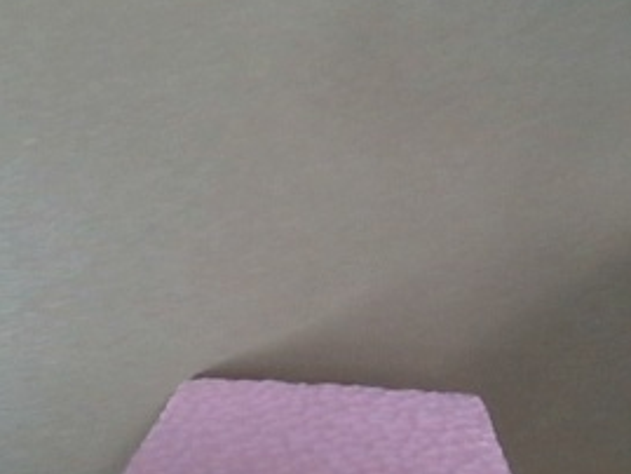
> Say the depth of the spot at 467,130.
It's about 177 mm away.
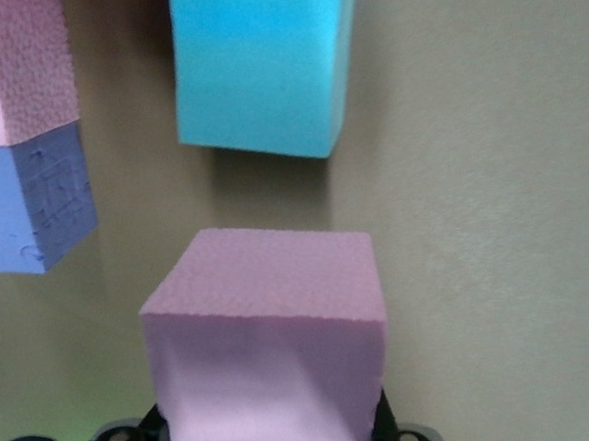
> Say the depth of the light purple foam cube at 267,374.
It's about 112 mm away.
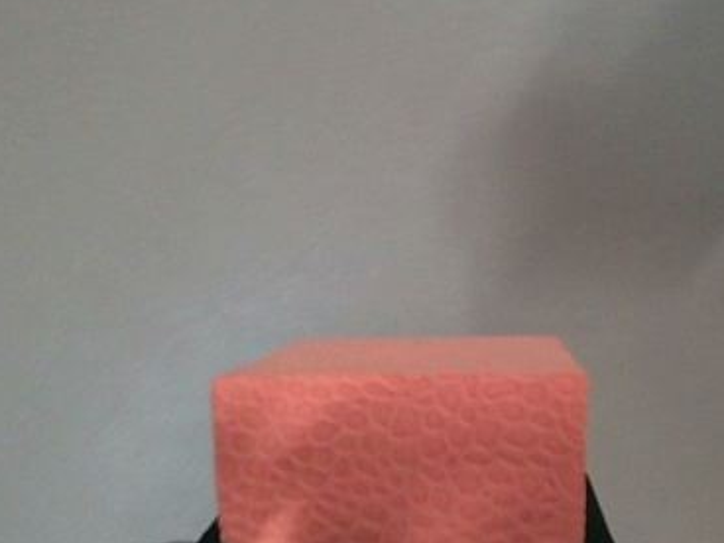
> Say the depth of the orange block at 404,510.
It's about 124 mm away.
